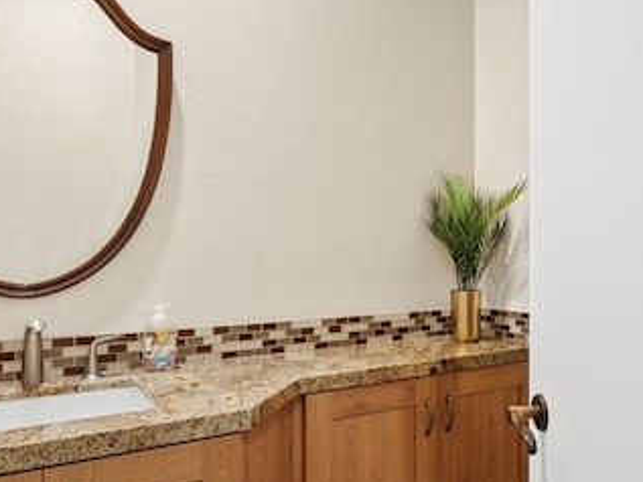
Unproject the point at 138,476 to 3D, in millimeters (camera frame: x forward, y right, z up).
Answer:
(1301, -378, -499)

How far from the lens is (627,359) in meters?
0.78

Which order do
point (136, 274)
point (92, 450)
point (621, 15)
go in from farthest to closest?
point (136, 274) > point (92, 450) > point (621, 15)

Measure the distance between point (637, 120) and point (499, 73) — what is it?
1814 millimetres

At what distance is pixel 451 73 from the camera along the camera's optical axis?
2.54m

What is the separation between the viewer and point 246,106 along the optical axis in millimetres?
2094

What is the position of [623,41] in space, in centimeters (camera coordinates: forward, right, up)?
(79, 41, 27)

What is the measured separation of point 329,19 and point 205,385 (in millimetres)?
1393

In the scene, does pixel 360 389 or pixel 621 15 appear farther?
pixel 360 389

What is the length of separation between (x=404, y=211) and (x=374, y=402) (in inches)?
34.7

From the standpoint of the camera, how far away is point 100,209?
1.86 meters

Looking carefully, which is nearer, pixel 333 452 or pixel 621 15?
pixel 621 15

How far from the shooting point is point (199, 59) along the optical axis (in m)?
2.03

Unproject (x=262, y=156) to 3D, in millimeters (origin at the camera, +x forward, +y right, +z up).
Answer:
(2112, -192, 285)

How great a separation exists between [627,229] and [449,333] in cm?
173

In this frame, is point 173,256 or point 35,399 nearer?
point 35,399

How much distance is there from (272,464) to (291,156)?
1.06 meters

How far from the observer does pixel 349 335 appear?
7.33 ft

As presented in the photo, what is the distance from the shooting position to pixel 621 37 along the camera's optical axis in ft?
2.61

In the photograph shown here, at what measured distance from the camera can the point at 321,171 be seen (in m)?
2.22

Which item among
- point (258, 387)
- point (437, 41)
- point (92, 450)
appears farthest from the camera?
point (437, 41)

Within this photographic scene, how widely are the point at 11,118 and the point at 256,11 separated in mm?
849

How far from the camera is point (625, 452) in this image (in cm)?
77
